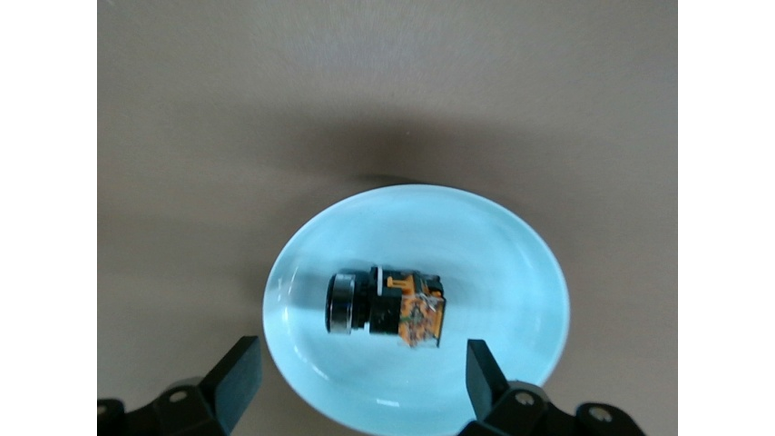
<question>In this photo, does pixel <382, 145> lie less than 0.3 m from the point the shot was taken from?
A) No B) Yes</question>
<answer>B)</answer>
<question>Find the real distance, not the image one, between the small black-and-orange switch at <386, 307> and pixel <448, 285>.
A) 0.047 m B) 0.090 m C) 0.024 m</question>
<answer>A)</answer>
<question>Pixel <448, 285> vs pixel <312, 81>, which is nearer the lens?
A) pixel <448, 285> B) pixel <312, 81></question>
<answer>B)</answer>
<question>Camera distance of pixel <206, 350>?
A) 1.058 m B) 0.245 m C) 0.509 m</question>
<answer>B)</answer>
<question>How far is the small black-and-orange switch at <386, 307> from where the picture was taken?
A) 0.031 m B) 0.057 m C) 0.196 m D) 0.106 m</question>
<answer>C)</answer>
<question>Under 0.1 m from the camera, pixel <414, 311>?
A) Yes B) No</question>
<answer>B)</answer>
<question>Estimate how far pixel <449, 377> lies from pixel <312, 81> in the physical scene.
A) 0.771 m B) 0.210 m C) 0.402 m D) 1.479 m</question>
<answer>B)</answer>
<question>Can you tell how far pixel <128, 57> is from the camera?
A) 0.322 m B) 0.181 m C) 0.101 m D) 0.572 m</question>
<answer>B)</answer>
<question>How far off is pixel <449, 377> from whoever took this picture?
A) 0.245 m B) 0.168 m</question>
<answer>A)</answer>
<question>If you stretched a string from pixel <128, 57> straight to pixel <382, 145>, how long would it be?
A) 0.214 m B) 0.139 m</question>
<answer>B)</answer>
